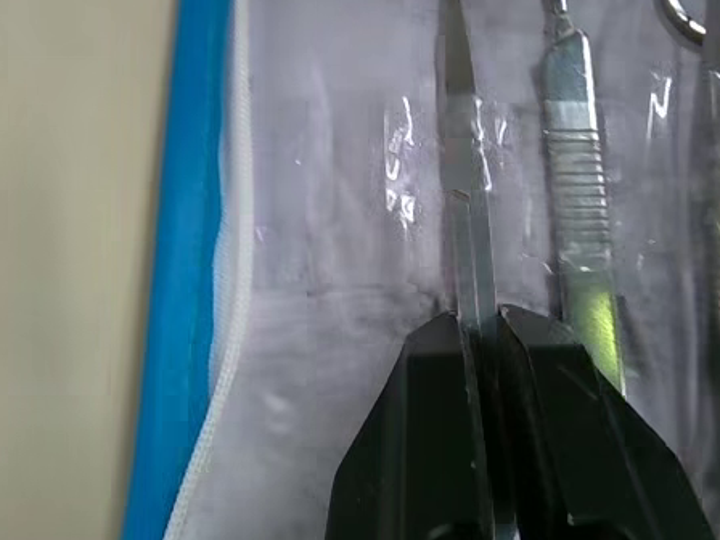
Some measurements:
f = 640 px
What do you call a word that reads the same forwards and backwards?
It's called a palindrome.

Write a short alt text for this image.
Black gripper jaws around a thin metal tool over a clear plastic pouch with blue edging.

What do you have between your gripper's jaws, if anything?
A slim silver metal instrument is between my black jaws.

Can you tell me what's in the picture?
Several silver metal instruments lie on or in a clear plastic pouch with a blue border, on a beige surface, with black gripper jaws reaching in from the bottom.

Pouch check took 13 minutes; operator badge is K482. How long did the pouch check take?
13 minutes

How far is the slim pointed instrument at pixel (462, 204) from the point at (344, 55)? Report lengths in cm.
3.6 cm.

